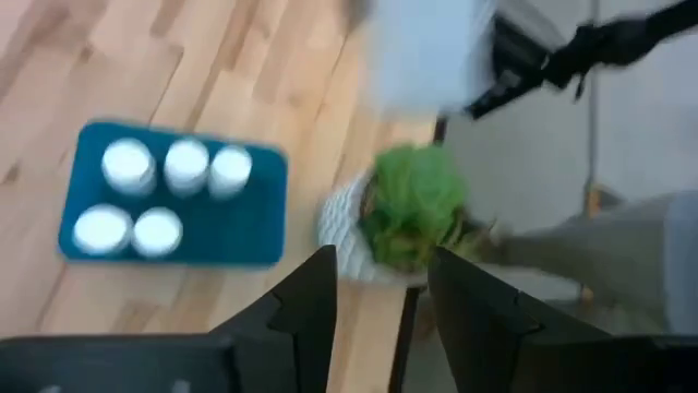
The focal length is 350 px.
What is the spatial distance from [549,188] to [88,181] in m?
2.153

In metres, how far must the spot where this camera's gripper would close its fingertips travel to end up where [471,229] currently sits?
0.258

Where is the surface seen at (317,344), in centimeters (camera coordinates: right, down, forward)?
(-0.7, 3.0, 7.4)

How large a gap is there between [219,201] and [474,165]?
1594 millimetres

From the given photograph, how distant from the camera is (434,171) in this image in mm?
346

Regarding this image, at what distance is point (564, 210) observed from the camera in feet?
6.581

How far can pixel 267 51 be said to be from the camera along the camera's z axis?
0.465 m

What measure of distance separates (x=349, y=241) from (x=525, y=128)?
198.2cm

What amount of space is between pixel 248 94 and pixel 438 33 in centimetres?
38.7

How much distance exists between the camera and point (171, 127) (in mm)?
396

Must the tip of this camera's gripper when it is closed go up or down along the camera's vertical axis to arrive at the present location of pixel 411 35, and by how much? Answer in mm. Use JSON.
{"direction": "up", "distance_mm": 66}

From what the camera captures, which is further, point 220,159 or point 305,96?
point 305,96

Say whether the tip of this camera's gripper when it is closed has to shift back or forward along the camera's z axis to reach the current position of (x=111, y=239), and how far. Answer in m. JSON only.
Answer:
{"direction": "forward", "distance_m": 0.182}

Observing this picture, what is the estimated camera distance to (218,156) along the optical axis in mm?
344

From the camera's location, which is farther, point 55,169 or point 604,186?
point 604,186

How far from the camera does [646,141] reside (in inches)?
99.04

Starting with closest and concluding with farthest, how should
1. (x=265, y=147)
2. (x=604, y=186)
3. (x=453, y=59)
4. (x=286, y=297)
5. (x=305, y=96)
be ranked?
(x=286, y=297), (x=453, y=59), (x=265, y=147), (x=305, y=96), (x=604, y=186)

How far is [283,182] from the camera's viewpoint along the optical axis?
38.1cm

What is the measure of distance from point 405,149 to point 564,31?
2.633 m

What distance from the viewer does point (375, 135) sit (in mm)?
511

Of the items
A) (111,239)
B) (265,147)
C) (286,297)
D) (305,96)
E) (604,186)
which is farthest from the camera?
(604,186)

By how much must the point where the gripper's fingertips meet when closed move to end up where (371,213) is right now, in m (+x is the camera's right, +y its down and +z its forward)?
(0.008, -0.006, 0.223)

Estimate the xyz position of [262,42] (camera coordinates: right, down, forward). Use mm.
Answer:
(-118, -208, 464)

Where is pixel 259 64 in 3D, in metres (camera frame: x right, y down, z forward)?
(-0.120, -0.175, 0.456)

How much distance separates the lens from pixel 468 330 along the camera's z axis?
0.077 m

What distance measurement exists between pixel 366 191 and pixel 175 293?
22.7 cm

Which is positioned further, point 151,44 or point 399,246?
point 151,44
